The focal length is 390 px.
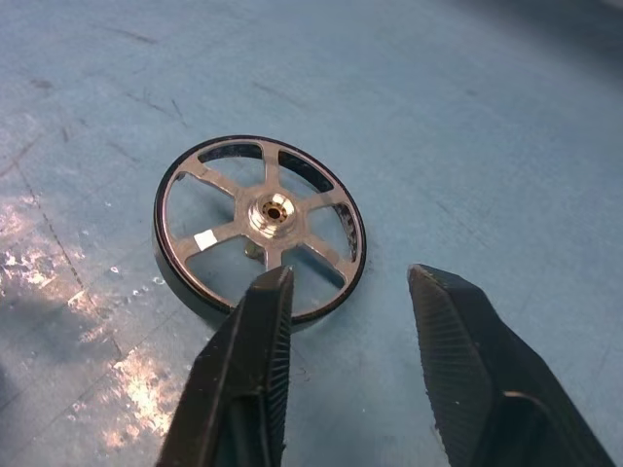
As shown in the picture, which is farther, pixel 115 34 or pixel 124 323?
pixel 115 34

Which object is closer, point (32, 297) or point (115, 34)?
point (32, 297)

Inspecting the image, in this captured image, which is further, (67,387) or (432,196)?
(432,196)

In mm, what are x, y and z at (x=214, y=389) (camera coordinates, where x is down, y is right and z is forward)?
(26, -15, 62)

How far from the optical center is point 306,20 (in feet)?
0.931

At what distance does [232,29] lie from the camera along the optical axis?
0.867 ft

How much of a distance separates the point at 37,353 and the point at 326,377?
0.361 feet

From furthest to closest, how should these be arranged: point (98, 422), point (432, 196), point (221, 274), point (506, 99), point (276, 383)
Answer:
point (506, 99) → point (432, 196) → point (221, 274) → point (98, 422) → point (276, 383)

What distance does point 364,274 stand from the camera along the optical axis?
0.175 m

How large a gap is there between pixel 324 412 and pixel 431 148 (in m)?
0.160

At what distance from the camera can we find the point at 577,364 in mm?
168

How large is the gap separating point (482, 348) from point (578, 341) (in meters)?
0.147

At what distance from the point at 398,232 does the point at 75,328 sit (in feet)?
0.485

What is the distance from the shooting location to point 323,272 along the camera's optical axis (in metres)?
0.172

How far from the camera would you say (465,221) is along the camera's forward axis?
7.96 inches

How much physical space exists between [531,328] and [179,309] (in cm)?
15.7

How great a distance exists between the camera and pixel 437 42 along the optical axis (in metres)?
0.293

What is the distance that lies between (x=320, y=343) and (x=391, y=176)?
0.102m

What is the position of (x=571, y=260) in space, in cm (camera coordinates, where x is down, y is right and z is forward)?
(1.4, 13.8, 19.8)

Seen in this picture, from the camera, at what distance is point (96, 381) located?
5.51 inches

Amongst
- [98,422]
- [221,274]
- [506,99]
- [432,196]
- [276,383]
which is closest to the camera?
[276,383]

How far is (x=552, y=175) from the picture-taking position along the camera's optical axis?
0.756 ft

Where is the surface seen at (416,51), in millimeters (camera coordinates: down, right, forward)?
(-135, 81, 283)
